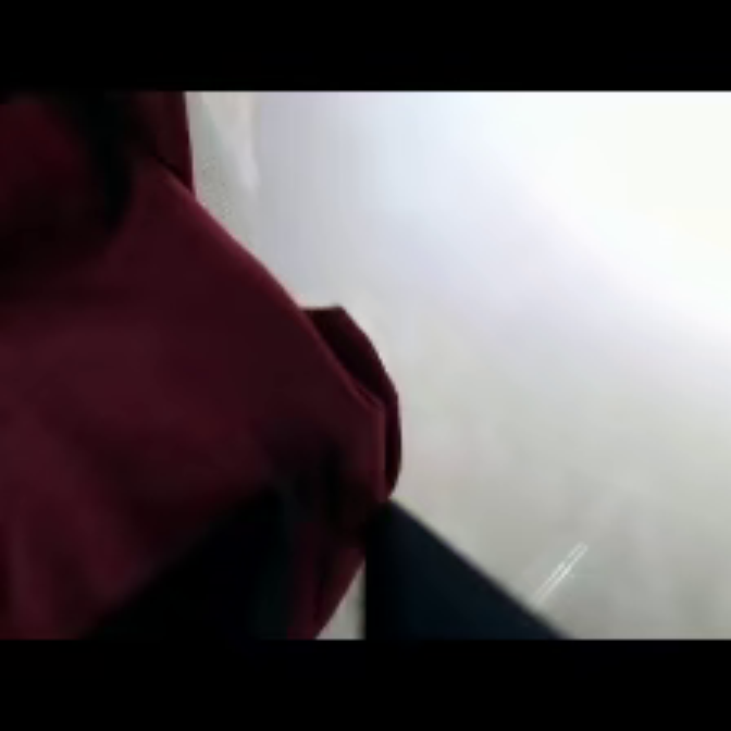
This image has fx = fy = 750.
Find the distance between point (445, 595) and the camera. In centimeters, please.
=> ~13.4 centimeters.
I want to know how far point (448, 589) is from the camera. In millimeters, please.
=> ~137 millimeters.
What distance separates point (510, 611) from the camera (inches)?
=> ~5.1 inches.
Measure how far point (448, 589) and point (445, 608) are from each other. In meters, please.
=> ~0.007 meters.
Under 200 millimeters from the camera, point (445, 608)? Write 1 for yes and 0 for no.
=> 1
